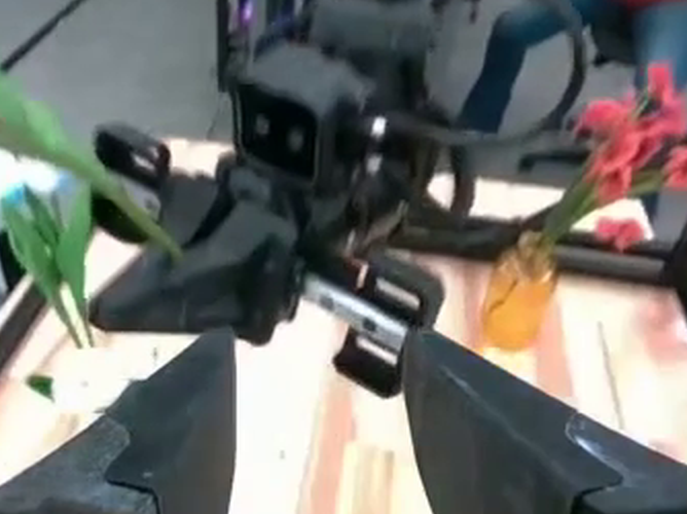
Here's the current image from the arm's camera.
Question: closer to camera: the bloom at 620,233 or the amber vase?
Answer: It looks like the bloom is nearer.

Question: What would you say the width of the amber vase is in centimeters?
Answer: Just about 6.3 cm.

